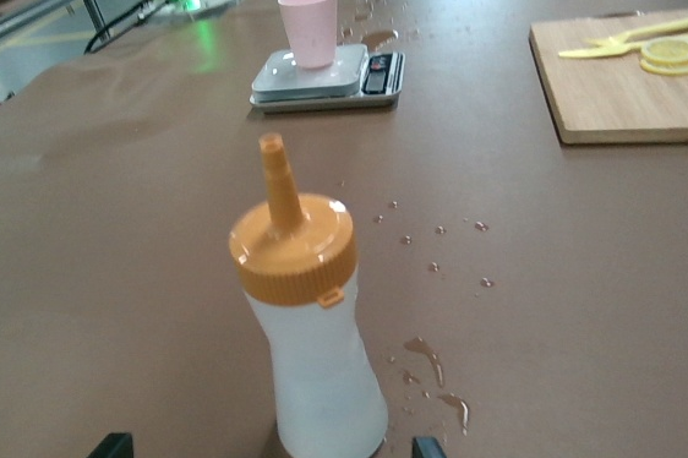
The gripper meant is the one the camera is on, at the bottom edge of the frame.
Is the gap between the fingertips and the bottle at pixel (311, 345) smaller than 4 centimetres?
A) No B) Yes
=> A
